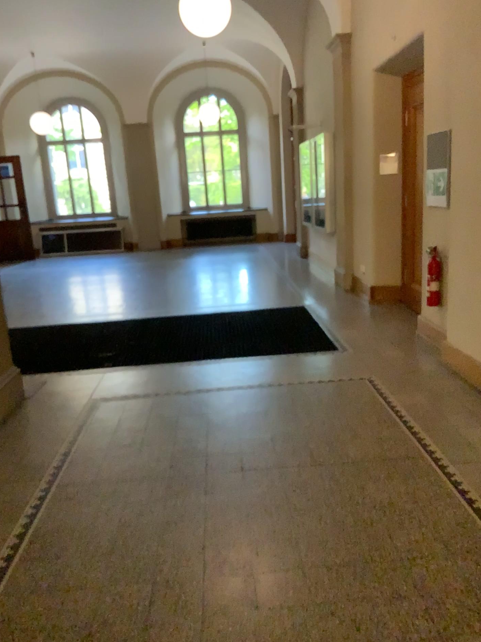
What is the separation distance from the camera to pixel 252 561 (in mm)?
2259

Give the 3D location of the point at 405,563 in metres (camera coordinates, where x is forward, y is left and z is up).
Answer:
(2.19, -0.66, -0.96)

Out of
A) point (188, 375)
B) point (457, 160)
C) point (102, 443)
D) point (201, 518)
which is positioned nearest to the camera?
point (201, 518)

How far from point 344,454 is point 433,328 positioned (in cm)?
191

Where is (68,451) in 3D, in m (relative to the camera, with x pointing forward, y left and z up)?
(3.33, 1.03, -0.79)

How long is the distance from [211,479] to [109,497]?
0.53 meters

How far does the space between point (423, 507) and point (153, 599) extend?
1.28m

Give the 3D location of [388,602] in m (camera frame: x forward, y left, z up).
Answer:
(2.00, -0.53, -1.02)

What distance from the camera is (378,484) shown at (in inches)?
109

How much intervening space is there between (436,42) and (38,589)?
4.10 m

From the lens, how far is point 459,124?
375cm

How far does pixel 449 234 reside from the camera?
4122mm

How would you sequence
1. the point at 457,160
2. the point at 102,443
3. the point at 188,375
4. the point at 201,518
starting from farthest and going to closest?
the point at 188,375 → the point at 457,160 → the point at 102,443 → the point at 201,518

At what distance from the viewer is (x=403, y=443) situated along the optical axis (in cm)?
316

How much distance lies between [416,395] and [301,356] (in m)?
1.20

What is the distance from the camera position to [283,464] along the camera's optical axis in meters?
3.02

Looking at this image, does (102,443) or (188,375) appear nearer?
(102,443)

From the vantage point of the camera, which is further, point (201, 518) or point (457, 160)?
point (457, 160)

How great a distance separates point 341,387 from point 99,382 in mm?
1943

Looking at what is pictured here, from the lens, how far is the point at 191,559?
2.30m

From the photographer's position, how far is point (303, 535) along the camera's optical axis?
240cm

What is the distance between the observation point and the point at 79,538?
248 centimetres

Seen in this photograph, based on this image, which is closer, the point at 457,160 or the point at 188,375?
the point at 457,160
